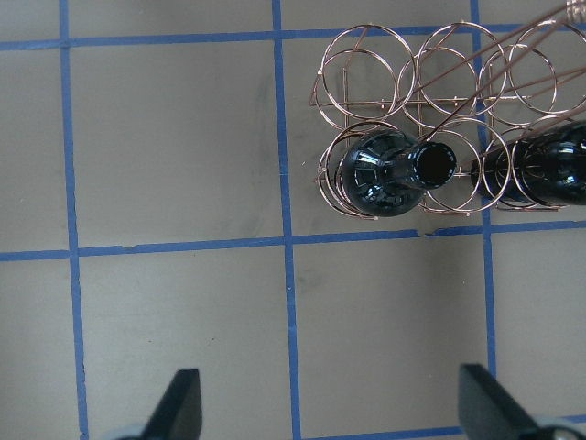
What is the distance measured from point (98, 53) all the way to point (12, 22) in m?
0.103

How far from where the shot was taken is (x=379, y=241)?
19.72 inches

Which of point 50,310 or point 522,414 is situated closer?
point 522,414

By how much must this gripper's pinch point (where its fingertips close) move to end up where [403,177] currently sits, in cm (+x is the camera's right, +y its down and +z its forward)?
(5.6, -8.5, 10.9)

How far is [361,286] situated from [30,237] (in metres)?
0.384

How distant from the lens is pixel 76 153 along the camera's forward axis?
48.2 cm

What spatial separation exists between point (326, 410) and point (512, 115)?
0.415m

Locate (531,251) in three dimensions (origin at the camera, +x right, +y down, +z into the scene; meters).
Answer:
(0.282, 0.041, 0.510)

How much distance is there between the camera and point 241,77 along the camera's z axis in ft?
1.609

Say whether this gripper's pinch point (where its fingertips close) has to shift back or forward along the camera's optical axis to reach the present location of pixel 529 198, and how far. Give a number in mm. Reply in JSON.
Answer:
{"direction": "forward", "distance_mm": 231}

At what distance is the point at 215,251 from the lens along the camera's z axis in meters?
0.491

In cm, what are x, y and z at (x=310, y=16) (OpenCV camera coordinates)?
(1.5, -23.4, 49.4)

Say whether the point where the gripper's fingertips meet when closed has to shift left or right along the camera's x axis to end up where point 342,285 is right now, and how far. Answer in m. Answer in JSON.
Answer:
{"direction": "right", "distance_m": 0.042}

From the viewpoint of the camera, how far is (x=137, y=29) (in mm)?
483

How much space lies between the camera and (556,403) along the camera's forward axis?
20.22 inches

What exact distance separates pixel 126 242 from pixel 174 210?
0.066 metres

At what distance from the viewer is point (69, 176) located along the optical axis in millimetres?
482

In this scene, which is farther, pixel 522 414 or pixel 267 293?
pixel 267 293

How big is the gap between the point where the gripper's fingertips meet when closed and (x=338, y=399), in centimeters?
37.6

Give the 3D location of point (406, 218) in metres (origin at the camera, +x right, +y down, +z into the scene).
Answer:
(0.129, 0.002, 0.502)

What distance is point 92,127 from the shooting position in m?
0.483

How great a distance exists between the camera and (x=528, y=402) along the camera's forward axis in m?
0.512

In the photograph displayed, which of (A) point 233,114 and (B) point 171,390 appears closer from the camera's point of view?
(B) point 171,390

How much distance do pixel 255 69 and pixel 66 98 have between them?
0.217m

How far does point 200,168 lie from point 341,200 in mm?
189
